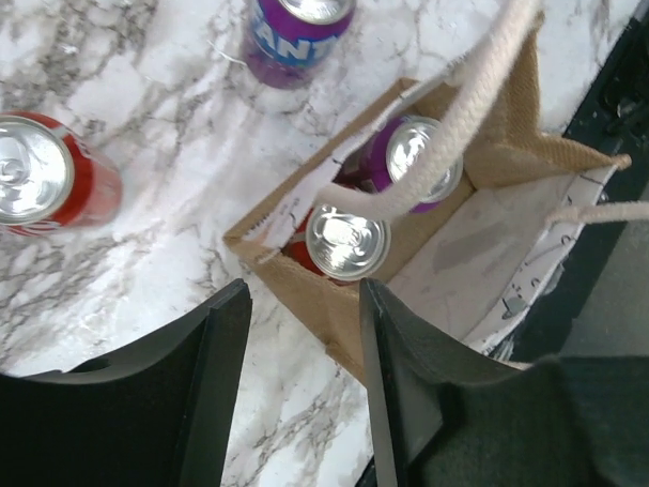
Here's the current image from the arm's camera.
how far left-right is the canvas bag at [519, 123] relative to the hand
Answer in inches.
Right by 5.1in
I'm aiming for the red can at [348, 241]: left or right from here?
Right
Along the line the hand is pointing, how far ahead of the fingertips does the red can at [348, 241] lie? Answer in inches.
Roughly 3.0in
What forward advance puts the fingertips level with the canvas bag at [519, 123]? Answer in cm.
Roughly 13.6cm
